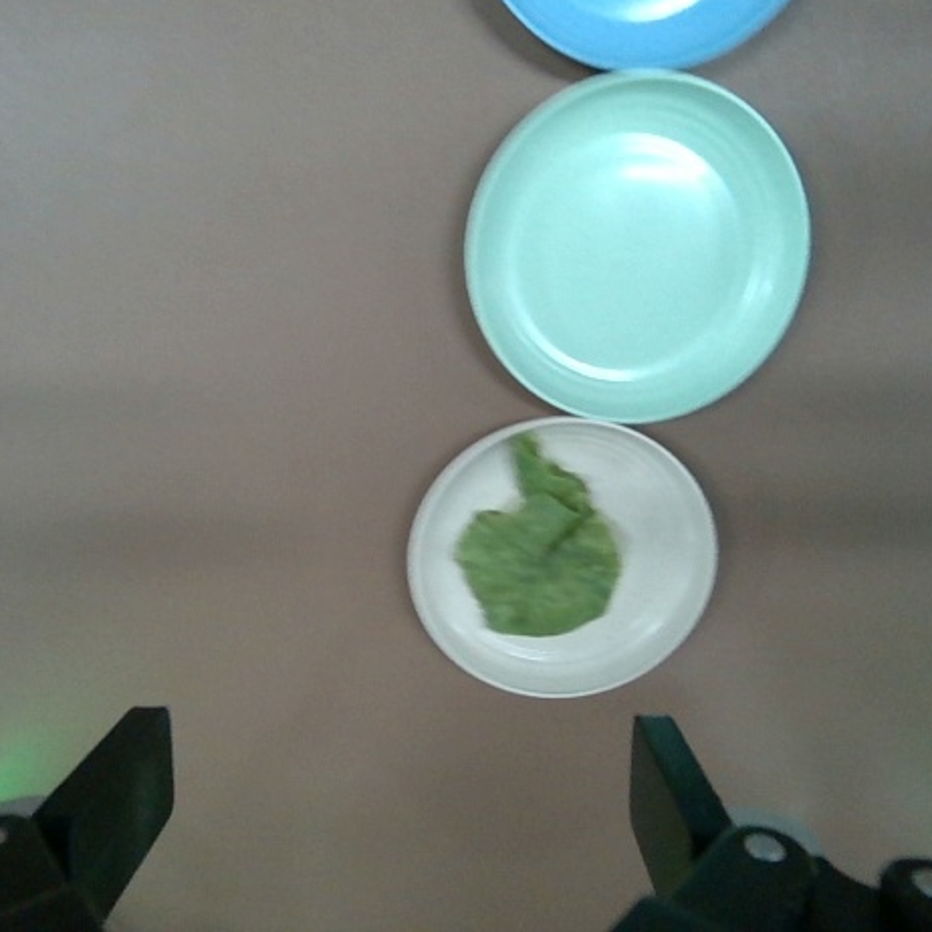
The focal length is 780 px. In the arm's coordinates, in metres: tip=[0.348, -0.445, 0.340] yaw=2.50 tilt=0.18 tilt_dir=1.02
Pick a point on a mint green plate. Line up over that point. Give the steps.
Mint green plate: at (638, 247)
Where the gripper would land: (426, 410)
Error right in the picture ≈ 0.129 m
Error up in the picture ≈ 0.099 m
Picture right, in the arm's axes = (cos(yaw), sin(yaw)) = (cos(2.50), sin(2.50)) = (-0.801, 0.598)
Picture up, in the arm's axes = (-sin(yaw), cos(yaw)) = (-0.598, -0.801)
Move = error right × picture right + error up × picture up = 0.129 × (-0.801, 0.598) + 0.099 × (-0.598, -0.801) = (-0.163, -0.002) m
Target = tip + move = (0.348, -0.445) + (-0.163, -0.002) = (0.185, -0.447) m
Distance to move = √((-0.163)² + (-0.002)²) = 0.163 m
Lined up before moving (within 0.02 m)? 0.163 ≥ 0.02, so no
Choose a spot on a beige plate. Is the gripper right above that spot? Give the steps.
Beige plate: at (668, 557)
Where the gripper would land: (426, 410)
Error right in the picture ≈ 0.161 m
Error up in the picture ≈ -0.103 m
Picture right, in the arm's axes = (cos(yaw), sin(yaw)) = (cos(2.50), sin(2.50)) = (-0.801, 0.598)
Picture up, in the arm's axes = (-sin(yaw), cos(yaw)) = (-0.598, -0.801)
Move = error right × picture right + error up × picture up = 0.161 × (-0.801, 0.598) + (-0.103) × (-0.598, -0.801) = (-0.067, 0.179) m
Target = tip + move = (0.348, -0.445) + (-0.067, 0.179) = (0.281, -0.266) m
Distance to move = √((-0.067)² + 0.179²) = 0.191 m
Lined up (within 0.02 m)? 0.191 ≥ 0.02, so no
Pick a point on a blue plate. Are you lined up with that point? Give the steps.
Blue plate: at (648, 11)
Where the gripper would land: (426, 410)
Error right in the picture ≈ 0.128 m
Error up in the picture ≈ 0.226 m
Picture right, in the arm's axes = (cos(yaw), sin(yaw)) = (cos(2.50), sin(2.50)) = (-0.801, 0.598)
Picture up, in the arm's axes = (-sin(yaw), cos(yaw)) = (-0.598, -0.801)
Move = error right × picture right + error up × picture up = 0.128 × (-0.801, 0.598) + 0.226 × (-0.598, -0.801) = (-0.238, -0.104) m
Target = tip + move = (0.348, -0.445) + (-0.238, -0.104) = (0.110, -0.549) m
Distance to move = √((-0.238)² + (-0.104)²) = 0.260 m
Lined up (within 0.02 m)? 0.260 ≥ 0.02, so no
